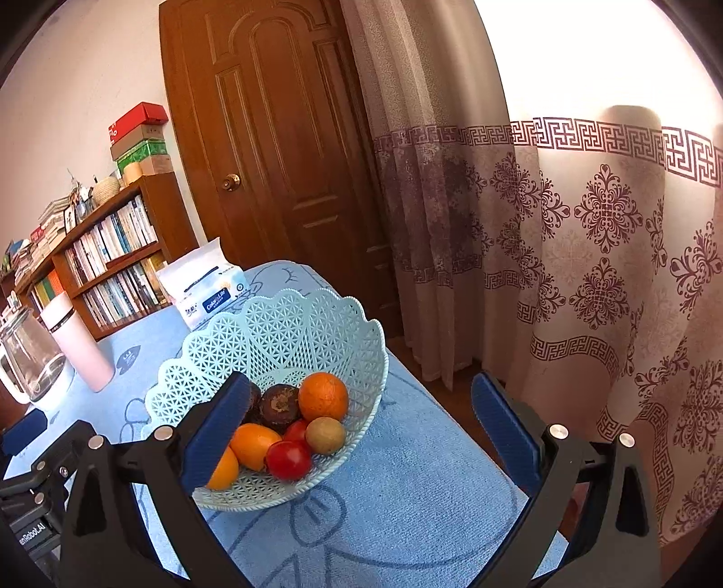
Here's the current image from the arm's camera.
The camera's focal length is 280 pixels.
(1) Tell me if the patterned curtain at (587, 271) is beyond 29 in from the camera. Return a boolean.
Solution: False
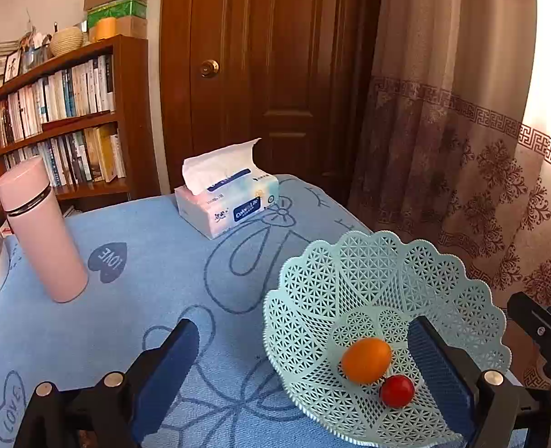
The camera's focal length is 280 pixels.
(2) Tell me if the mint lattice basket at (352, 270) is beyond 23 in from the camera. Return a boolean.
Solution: False
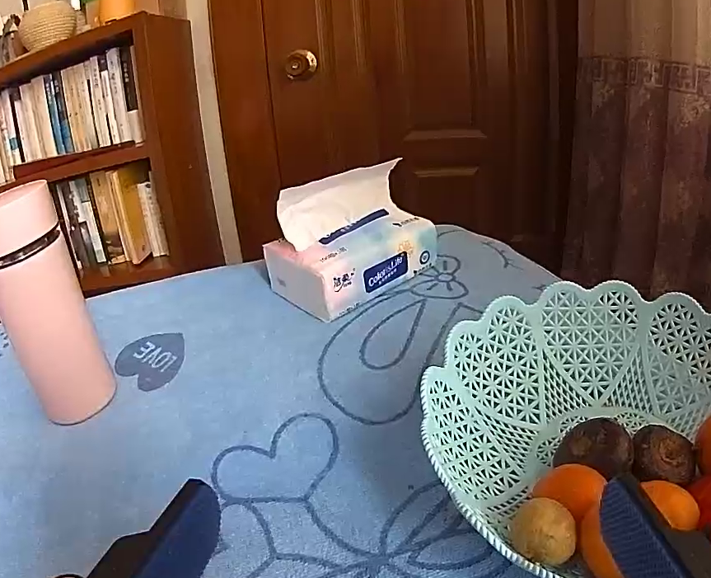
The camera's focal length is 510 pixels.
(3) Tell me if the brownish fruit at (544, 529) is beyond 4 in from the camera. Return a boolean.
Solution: True
